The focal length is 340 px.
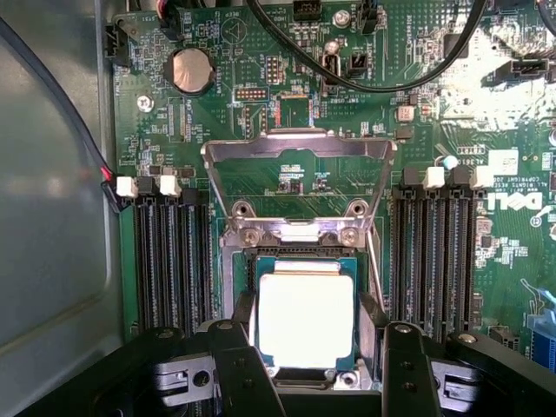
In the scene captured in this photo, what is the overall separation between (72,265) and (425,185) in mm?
155

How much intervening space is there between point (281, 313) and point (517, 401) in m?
0.087

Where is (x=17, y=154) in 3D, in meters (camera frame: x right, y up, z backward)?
(-0.088, 0.020, -0.115)

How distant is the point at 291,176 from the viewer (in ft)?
0.547

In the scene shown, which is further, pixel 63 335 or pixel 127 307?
pixel 127 307

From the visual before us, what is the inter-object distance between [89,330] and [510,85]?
22.4cm

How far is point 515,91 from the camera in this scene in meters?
0.157

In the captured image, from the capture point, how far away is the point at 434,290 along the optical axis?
0.534 ft

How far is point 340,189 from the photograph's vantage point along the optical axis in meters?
0.165

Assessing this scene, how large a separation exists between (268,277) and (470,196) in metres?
0.096

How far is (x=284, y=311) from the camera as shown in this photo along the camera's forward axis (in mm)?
148

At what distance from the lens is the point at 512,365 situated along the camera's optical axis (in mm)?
85

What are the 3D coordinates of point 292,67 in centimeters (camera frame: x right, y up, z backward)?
(0.7, 6.9, -16.3)

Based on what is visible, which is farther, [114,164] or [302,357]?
[114,164]

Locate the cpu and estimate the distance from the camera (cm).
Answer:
(307, 317), 14.7 cm

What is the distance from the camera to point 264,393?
0.074 metres

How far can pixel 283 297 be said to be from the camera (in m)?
0.148

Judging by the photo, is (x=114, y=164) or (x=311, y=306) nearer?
(x=311, y=306)
